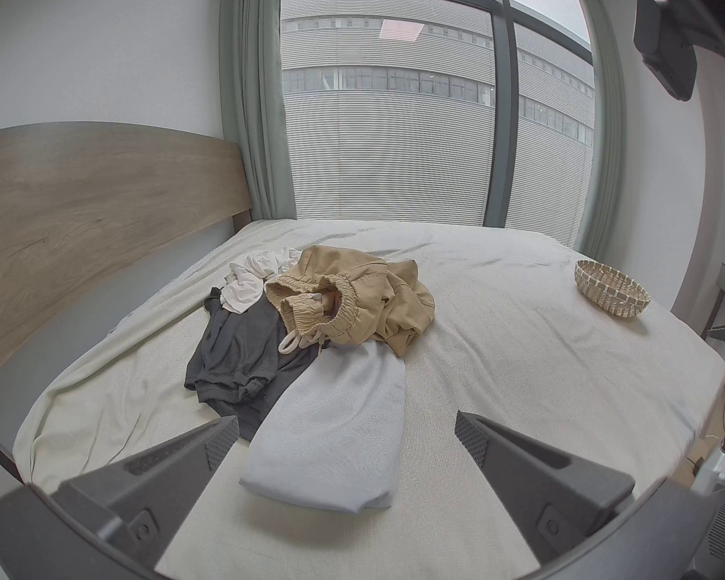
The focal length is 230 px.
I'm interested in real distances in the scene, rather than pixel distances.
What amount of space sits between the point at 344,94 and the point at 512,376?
160.2 centimetres

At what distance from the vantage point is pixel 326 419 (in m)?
0.210

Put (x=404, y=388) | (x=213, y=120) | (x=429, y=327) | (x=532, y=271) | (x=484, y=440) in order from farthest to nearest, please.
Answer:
(x=213, y=120)
(x=532, y=271)
(x=429, y=327)
(x=404, y=388)
(x=484, y=440)

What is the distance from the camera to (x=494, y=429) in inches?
2.74

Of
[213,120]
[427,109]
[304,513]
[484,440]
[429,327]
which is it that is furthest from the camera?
[427,109]

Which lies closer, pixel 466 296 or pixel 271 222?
pixel 466 296

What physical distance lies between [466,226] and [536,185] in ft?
2.416

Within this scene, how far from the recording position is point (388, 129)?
127.1 centimetres

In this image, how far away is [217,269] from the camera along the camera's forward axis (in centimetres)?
60.9

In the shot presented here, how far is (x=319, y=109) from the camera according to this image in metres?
1.188

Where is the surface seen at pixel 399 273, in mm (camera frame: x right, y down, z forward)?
(78, -35, 477)

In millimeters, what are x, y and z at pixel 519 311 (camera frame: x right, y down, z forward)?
(368, 45, 484)

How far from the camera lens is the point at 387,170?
4.529ft

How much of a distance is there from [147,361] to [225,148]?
1104 millimetres

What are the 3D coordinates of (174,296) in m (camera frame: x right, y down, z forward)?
(-0.453, 0.010, 0.452)

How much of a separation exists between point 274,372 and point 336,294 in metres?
0.139

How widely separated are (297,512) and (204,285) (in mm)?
557

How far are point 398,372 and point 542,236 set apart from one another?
5.359 feet

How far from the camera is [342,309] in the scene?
0.929ft

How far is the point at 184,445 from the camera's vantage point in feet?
0.172

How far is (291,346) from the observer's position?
289 mm

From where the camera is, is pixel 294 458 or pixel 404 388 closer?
pixel 294 458

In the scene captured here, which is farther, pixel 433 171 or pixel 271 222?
pixel 433 171
